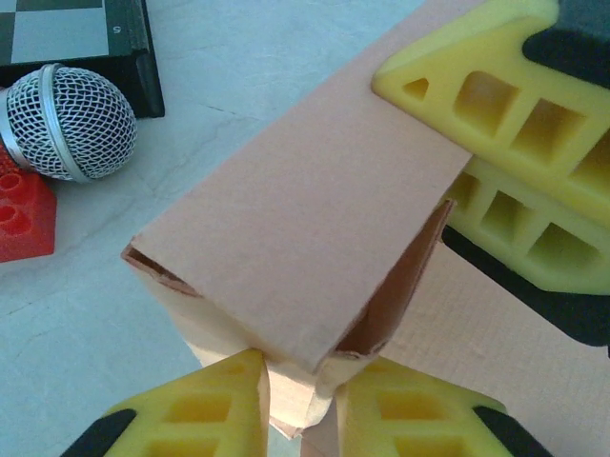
**Question:** Is the microphone at pixel [69, 129] inside 70 mm of the manipulator's finger tips?
**Answer:** Nope.

